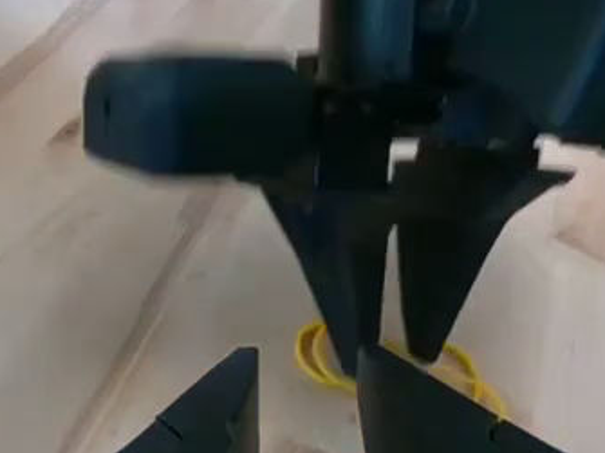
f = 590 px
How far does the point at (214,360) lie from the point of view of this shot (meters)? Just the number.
0.197
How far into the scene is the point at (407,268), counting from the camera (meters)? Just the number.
0.212
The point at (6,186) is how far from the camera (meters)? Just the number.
0.221
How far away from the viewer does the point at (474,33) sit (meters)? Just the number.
0.150
